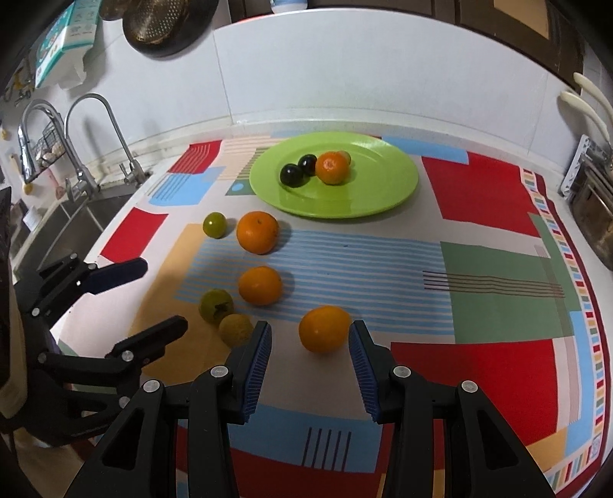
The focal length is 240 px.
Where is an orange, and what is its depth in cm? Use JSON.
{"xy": [256, 229], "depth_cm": 20.2}
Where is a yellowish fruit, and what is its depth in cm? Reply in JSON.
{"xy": [235, 331], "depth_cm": 15.5}
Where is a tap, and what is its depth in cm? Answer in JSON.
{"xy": [137, 175], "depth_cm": 37.8}
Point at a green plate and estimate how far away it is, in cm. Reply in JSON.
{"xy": [384, 177], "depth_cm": 27.3}
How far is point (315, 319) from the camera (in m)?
0.150
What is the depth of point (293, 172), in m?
0.263
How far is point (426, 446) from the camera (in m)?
0.041
